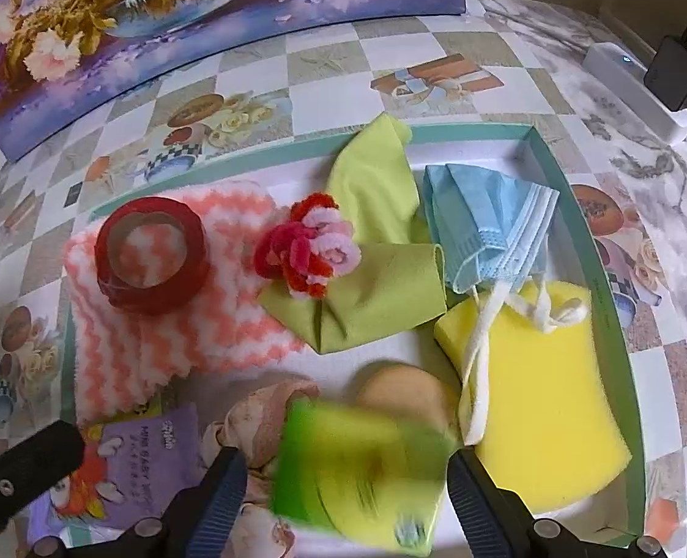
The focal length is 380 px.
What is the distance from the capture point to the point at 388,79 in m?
0.27

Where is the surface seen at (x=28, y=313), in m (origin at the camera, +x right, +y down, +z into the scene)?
(-0.267, 0.013, 0.237)

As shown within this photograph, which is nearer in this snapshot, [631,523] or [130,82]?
[631,523]

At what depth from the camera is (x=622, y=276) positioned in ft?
0.60

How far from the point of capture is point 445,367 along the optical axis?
0.17 metres

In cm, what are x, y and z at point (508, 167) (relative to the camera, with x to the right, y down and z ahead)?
(10.4, -7.5, 22.0)

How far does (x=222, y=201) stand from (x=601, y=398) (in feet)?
0.66

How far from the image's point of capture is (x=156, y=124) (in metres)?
0.30

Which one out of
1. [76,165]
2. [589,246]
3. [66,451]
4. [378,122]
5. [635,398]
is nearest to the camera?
[66,451]

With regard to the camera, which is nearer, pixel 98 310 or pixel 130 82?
pixel 98 310

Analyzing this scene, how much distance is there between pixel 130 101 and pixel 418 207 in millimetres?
338

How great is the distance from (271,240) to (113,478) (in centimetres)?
12.4

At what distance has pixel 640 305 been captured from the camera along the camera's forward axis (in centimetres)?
17.4

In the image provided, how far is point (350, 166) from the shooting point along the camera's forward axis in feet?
0.62

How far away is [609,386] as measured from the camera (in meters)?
0.14

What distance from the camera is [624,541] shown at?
103mm

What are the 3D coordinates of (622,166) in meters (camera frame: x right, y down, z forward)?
(0.206, -0.097, 0.218)

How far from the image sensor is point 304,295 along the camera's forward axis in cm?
15.6

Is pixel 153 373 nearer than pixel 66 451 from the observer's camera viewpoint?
No

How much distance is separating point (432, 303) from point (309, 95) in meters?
0.22

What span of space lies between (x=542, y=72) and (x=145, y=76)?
399mm

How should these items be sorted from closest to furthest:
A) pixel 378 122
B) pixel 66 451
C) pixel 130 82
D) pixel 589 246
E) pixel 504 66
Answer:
pixel 66 451 < pixel 589 246 < pixel 378 122 < pixel 504 66 < pixel 130 82

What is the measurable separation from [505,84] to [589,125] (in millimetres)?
75
